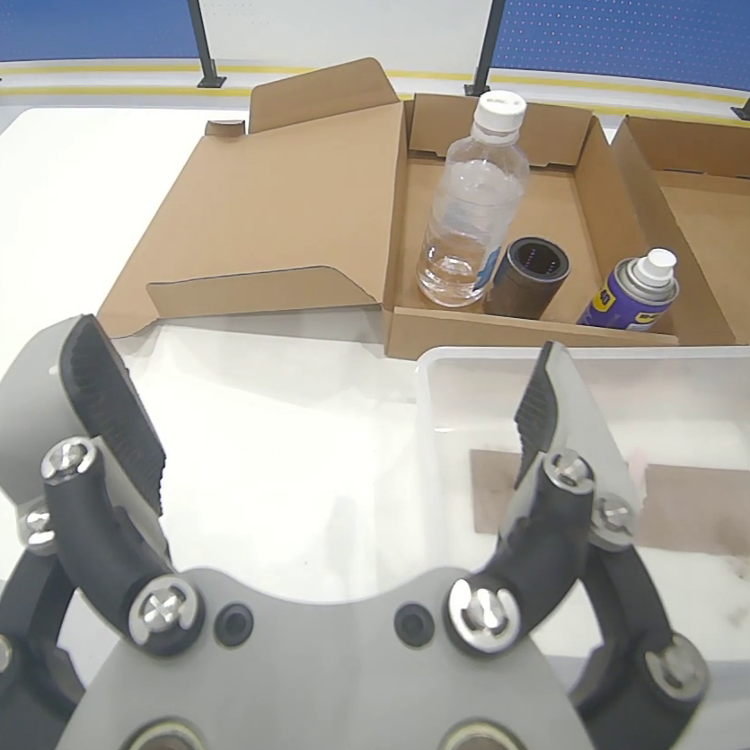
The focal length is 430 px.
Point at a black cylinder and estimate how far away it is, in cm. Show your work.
Position in the image: (533, 273)
Endpoints: (498, 268), (556, 294)
Apparent size = sqrt((556 - 498)^2 + (294 - 268)^2) = 64 px
True size ≈ 4.8 cm
Depth = focal length * true size / apparent size = 430 * 4.8 / 64 = 32.2 cm
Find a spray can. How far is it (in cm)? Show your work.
Position in the image: (633, 295)
Endpoints: (613, 328), (667, 249)
Apparent size = sqrt((667 - 613)^2 + (328 - 249)^2) = 96 px
True size ≈ 6.3 cm
Depth = focal length * true size / apparent size = 430 * 6.3 / 96 = 28.2 cm
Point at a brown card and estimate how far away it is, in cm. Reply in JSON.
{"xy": [701, 511], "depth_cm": 29.0}
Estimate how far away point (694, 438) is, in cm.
32.1
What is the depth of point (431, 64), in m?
2.245
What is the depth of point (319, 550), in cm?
28.5
